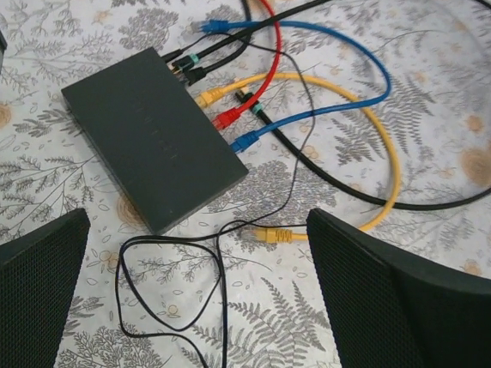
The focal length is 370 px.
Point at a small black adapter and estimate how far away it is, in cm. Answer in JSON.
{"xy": [171, 159], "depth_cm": 32.4}
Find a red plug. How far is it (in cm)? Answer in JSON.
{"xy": [228, 117], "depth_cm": 35.6}
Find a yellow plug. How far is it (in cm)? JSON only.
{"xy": [271, 235], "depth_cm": 32.0}
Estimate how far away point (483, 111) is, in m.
0.431
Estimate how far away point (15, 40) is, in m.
0.375
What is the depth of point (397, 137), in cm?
39.8
